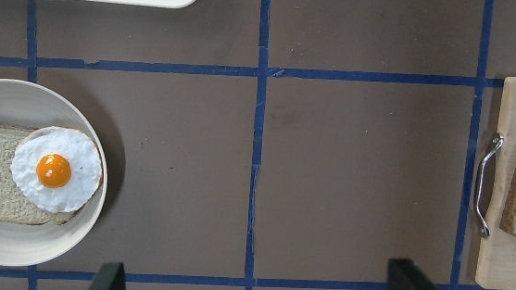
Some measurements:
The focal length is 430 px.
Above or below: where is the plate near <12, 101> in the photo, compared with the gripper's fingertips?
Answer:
above
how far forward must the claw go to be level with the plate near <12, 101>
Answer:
29.7 cm
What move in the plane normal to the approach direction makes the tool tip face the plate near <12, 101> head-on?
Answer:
left: 23.2 cm / up: 3.9 cm
